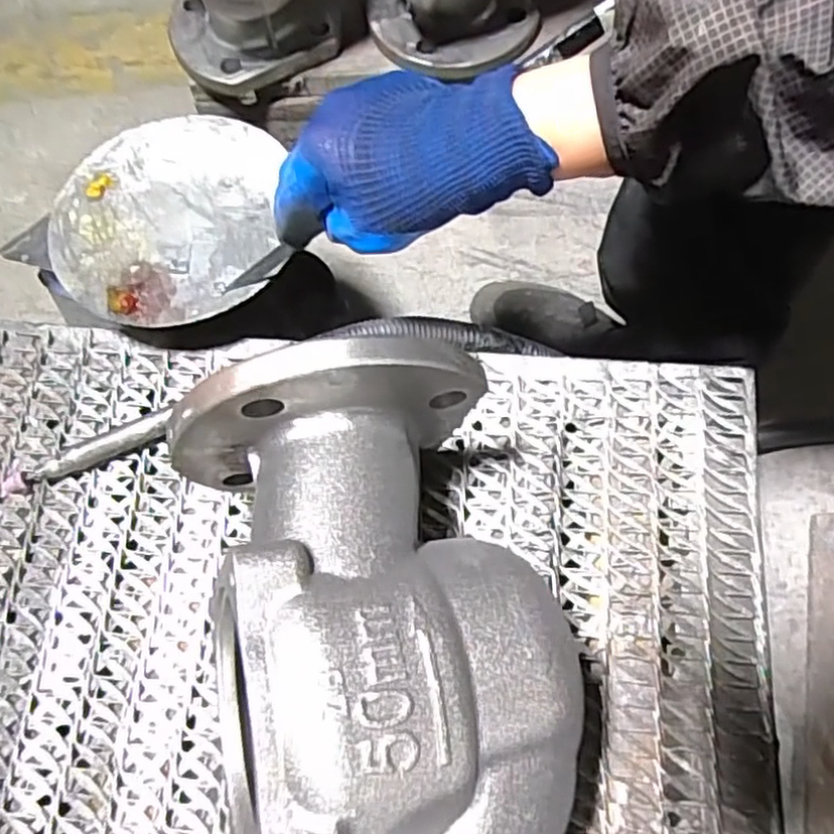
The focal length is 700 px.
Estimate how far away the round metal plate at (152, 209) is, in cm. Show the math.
Endpoints: (47, 227), (275, 227)
Real span: about 15.0 cm
Span in pixels = 275 - 47 = 228 px
Distance from the camera = focal length * real span / span in pixels = 700 * 15.0 / 228 = 46.1 cm
